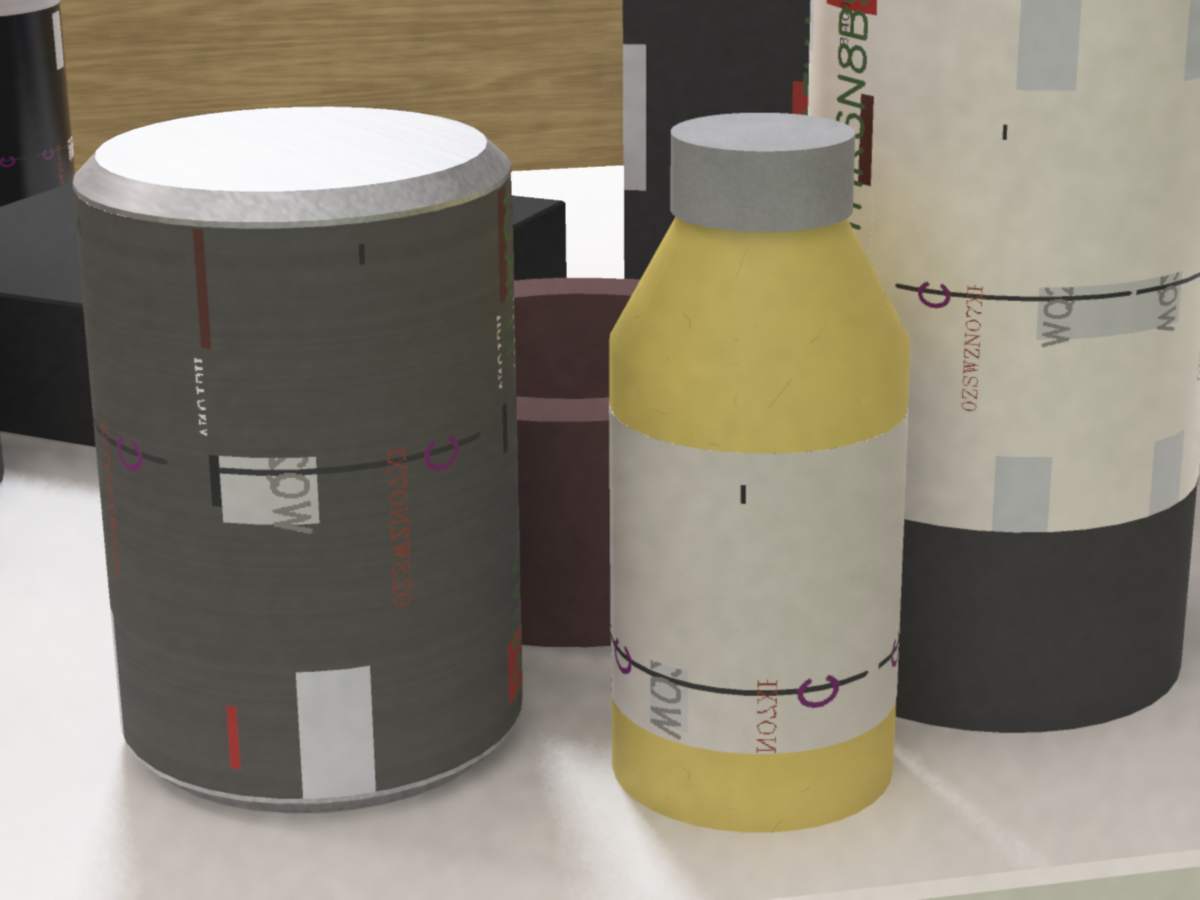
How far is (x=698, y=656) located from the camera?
14.80 inches

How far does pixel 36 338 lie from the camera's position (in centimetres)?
56.5

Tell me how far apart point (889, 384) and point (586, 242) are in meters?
0.395

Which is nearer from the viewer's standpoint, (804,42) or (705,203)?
(705,203)

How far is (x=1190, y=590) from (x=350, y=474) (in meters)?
0.201

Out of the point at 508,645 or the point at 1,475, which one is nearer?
the point at 508,645

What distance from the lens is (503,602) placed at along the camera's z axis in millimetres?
400

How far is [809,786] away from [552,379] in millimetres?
170

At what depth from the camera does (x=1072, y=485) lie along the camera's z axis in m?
0.402

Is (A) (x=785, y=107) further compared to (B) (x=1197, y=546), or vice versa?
(A) (x=785, y=107)

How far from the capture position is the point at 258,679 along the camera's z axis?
379 millimetres

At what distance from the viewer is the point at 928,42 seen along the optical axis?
38.1 cm

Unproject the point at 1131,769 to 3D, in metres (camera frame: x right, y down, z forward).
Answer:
(0.095, 0.057, 0.405)

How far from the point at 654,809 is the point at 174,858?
0.082 m

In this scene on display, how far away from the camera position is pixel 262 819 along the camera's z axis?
390mm

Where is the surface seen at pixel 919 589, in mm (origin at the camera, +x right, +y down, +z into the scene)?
(58, 25, 414)

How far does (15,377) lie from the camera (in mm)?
572

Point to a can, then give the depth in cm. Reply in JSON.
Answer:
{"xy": [306, 449], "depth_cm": 36.5}
